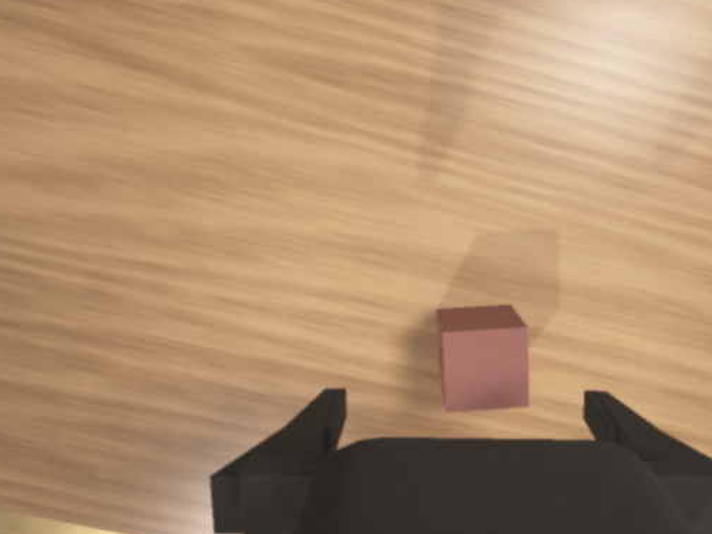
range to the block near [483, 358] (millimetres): 191
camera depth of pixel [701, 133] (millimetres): 198
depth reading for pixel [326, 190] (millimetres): 211
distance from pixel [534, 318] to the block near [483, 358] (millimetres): 38
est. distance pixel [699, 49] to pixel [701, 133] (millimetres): 29
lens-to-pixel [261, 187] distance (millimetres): 213
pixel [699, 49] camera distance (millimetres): 193
